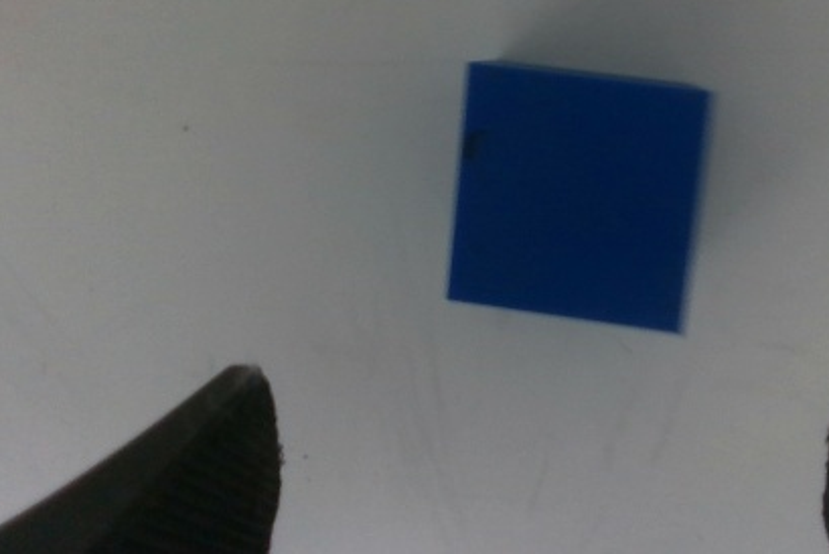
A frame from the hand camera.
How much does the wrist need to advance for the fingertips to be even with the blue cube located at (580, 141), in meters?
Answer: Roughly 0.076 m.
